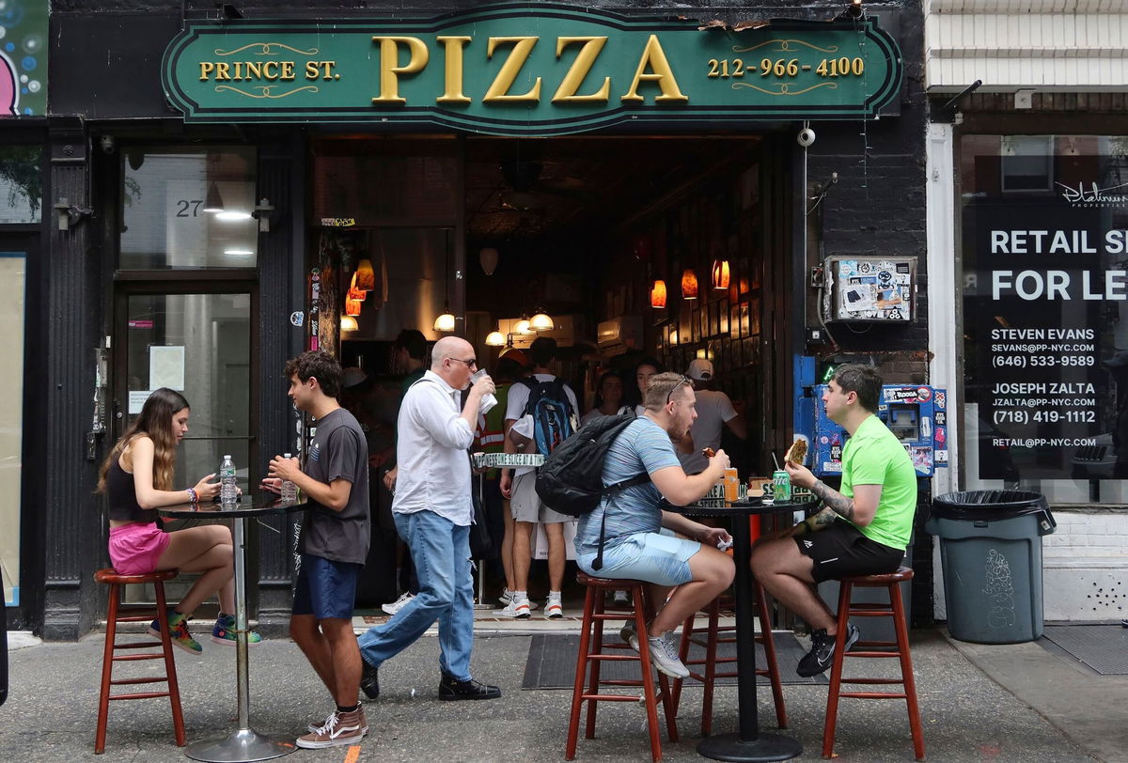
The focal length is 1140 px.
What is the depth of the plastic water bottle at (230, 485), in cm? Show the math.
Endpoints: (228, 454), (229, 509)
True size: about 25.7 cm
Size in the image = sqrt((229 - 228)^2 + (509 - 454)^2) = 55 px
Depth = focal length * true size / size in the image = 1140 * 25.7 / 55 = 532.7 cm
